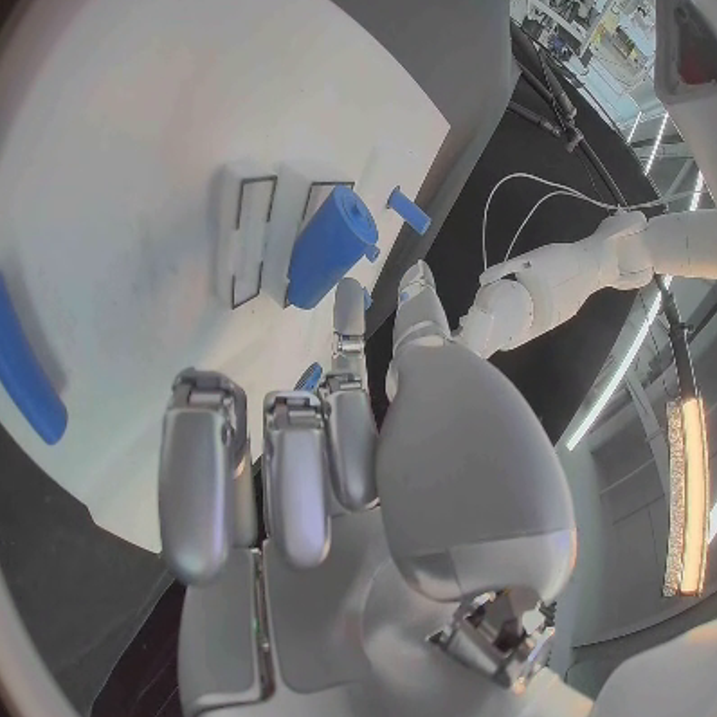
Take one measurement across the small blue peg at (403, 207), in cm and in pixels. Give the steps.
Real span ~ 4.5 cm
Opposite edges: (390, 195), (427, 229)
Span in the image = sqrt((427 - 390)**2 + (229 - 195)**2) = 50 px
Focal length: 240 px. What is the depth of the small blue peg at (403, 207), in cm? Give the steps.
Depth = focal length * real span / span in the image = 240 * 4.5 / 50 = 21.6 cm
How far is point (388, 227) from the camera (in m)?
0.276
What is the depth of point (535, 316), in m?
0.342
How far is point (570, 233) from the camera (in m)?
0.558
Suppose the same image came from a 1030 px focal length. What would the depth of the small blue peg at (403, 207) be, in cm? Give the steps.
Depth = focal length * real span / span in the image = 1030 * 4.5 / 50 = 92.7 cm
